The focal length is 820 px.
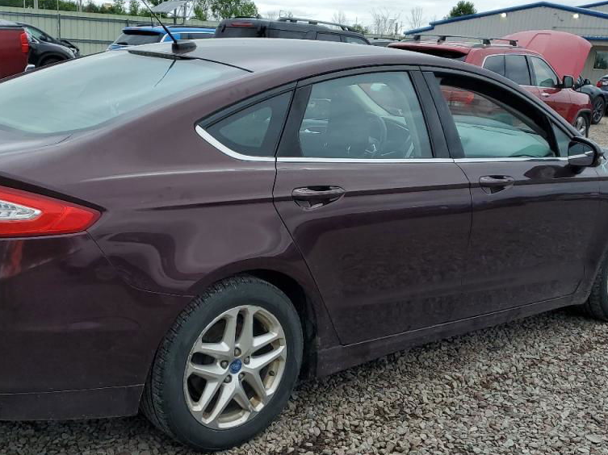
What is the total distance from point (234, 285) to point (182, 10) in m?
2.67

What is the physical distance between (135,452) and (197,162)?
1160mm

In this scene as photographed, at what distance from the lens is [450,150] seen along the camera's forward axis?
12.7 feet

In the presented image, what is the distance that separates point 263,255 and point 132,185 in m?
0.57

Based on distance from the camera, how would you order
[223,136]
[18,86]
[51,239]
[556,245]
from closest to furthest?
[51,239] < [223,136] < [18,86] < [556,245]

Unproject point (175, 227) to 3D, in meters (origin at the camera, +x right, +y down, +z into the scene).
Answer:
(-0.44, 0.00, 2.77)

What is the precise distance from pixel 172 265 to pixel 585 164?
8.80 feet

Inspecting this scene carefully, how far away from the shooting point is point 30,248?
250cm

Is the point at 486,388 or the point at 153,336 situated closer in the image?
the point at 153,336

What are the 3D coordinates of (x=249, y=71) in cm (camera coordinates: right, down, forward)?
(-22, -62, 328)

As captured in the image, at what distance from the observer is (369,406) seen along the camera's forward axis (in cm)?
374

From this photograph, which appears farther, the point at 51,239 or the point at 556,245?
the point at 556,245

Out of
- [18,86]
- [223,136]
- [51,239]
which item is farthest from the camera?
[18,86]

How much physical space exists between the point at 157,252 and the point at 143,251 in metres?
0.05

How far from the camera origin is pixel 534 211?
4208 millimetres

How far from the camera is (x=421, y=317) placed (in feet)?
12.4

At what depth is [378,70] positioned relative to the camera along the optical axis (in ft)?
12.1

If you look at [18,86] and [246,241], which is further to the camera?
[18,86]

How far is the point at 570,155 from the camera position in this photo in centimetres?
450

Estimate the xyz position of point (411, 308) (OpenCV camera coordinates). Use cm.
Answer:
(48, 36, 372)

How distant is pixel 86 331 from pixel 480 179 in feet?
6.73

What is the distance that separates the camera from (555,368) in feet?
14.4

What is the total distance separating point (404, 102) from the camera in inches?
148
